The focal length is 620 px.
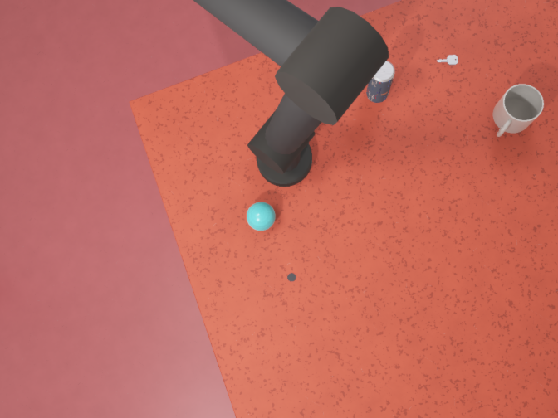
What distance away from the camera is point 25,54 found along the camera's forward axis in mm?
2321

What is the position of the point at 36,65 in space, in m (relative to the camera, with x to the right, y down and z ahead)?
(-0.908, -0.539, 2.309)

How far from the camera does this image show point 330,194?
1.46 meters

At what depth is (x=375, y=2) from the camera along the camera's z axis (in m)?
2.28

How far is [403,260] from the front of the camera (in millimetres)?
1419

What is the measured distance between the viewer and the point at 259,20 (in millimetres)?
828

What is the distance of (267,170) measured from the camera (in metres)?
1.44

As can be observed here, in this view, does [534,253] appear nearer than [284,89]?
No

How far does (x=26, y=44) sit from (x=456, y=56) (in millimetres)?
1627

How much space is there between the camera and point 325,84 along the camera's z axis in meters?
0.74

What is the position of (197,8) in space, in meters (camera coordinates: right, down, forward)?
(-0.307, -0.752, 2.318)

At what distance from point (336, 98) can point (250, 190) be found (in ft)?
2.43

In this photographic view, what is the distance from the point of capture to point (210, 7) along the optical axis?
2.984 feet

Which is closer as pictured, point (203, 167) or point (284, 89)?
point (284, 89)

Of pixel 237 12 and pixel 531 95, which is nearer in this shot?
pixel 237 12

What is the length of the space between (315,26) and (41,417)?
5.835 feet

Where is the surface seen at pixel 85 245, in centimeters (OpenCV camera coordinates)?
(-67.5, 12.9, 216.0)

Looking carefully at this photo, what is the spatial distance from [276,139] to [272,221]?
0.29 metres

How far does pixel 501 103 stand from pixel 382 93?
0.884 feet

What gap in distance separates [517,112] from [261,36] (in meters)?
0.87

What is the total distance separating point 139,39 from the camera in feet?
7.57
